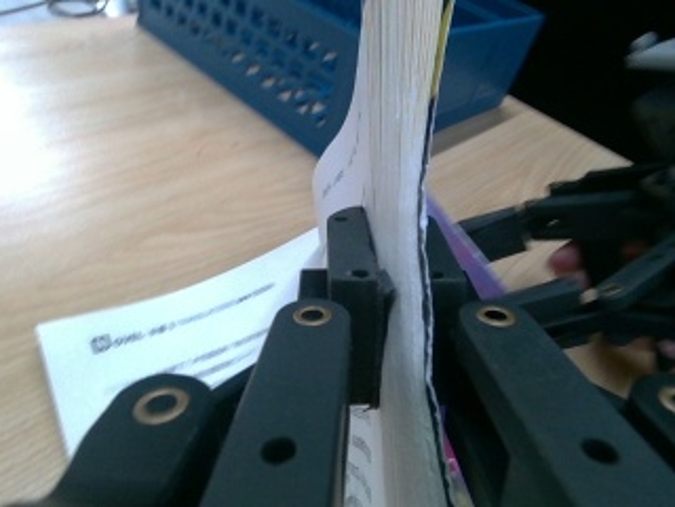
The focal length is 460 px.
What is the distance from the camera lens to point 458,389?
0.077 m

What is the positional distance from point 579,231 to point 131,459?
21.2cm

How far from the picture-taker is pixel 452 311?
0.082 m

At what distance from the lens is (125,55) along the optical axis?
368 mm

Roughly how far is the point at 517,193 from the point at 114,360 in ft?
0.969

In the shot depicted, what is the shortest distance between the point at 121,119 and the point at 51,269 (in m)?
0.135

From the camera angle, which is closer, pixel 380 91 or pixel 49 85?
pixel 380 91

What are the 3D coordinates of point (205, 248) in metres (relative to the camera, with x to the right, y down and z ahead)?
(-0.068, -0.003, 0.240)

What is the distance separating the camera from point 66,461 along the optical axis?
15.7 cm

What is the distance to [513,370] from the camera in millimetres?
62

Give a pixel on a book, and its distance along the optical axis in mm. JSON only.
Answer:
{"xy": [397, 212], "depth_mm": 87}

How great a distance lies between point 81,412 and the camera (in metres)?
0.169

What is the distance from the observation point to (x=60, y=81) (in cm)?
32.1

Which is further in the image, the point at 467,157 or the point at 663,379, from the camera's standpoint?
the point at 467,157

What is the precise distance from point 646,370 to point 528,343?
0.233 m

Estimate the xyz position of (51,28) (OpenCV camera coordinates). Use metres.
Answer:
(-0.230, -0.181, 0.372)

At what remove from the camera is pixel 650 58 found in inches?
6.42

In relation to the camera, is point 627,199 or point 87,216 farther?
point 87,216
